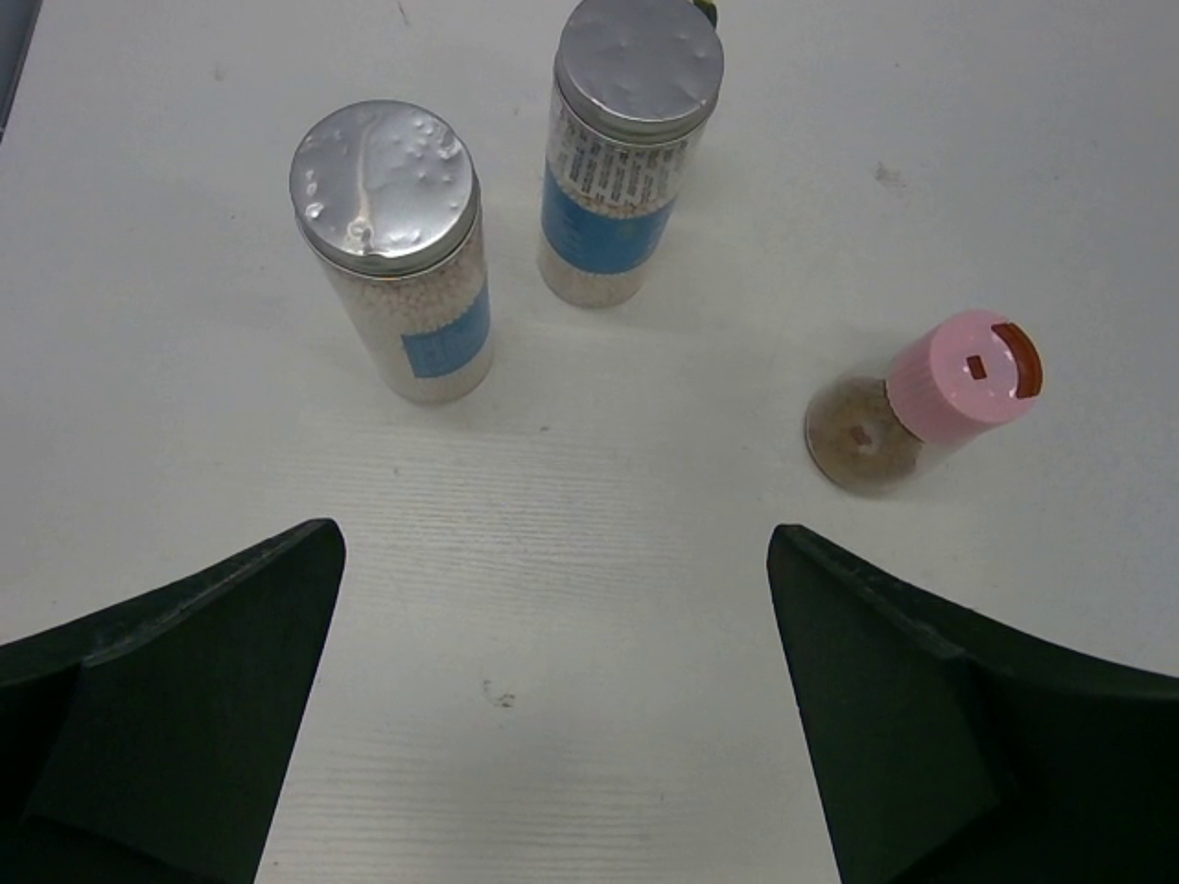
Ranking the silver-lidded blue-label bottle at (640, 63) and the pink-capped bottle at (890, 418) by depth, the farther comes out as the pink-capped bottle.
